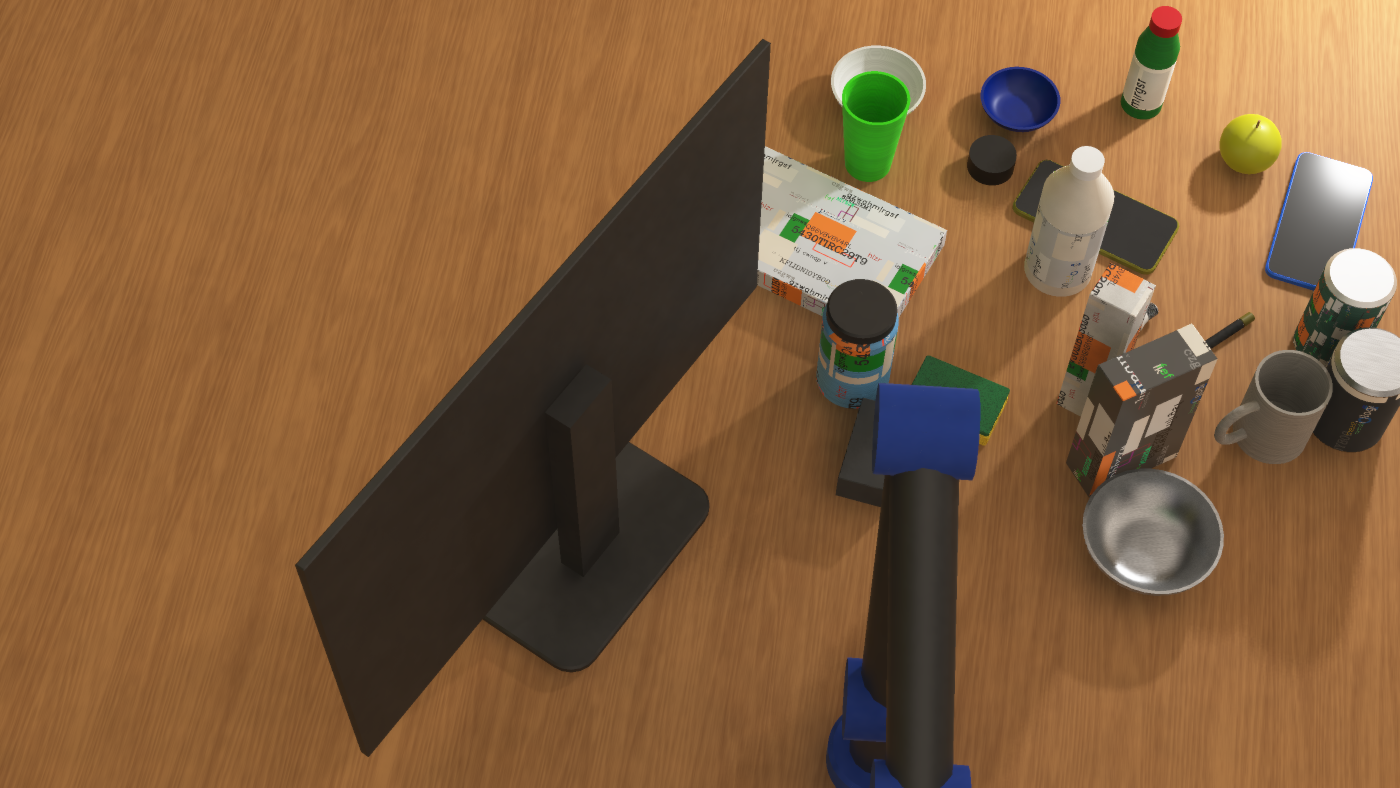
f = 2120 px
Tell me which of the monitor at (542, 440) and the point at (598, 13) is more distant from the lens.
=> When the monitor at (542, 440) and the point at (598, 13) are compared by camera distance, the farther is the point at (598, 13).
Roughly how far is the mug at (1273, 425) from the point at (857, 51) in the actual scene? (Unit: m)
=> Taking depth into account, the mug at (1273, 425) and the point at (857, 51) are 0.59 metres apart.
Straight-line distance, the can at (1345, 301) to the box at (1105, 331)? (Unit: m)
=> The direct distance between the can at (1345, 301) and the box at (1105, 331) works out to 0.24 metres.
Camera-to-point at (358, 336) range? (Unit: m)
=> The distance between the lens and the point at (358, 336) is 2.04 metres.
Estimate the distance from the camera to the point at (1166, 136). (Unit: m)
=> The point at (1166, 136) has a depth from the camera of 2.17 metres.
